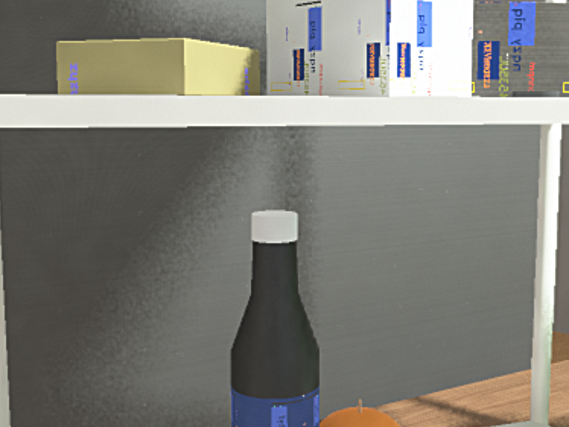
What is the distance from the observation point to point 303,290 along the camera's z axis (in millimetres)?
961

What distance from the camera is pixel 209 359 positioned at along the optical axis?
0.910 m

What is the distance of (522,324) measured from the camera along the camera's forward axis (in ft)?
3.790

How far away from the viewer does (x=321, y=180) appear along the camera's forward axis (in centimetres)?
95.5

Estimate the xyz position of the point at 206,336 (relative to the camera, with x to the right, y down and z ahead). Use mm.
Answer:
(-89, 140, 905)

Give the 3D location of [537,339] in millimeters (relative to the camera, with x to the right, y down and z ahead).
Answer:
(240, 120, 738)

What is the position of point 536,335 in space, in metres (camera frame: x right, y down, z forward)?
(0.239, 0.115, 0.739)

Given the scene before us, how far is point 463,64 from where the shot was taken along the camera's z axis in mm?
450

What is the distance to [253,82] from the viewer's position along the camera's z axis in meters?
0.459

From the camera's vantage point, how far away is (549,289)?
72.9 centimetres

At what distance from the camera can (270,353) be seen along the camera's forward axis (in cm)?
50.6

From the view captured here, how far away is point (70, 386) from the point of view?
835 millimetres
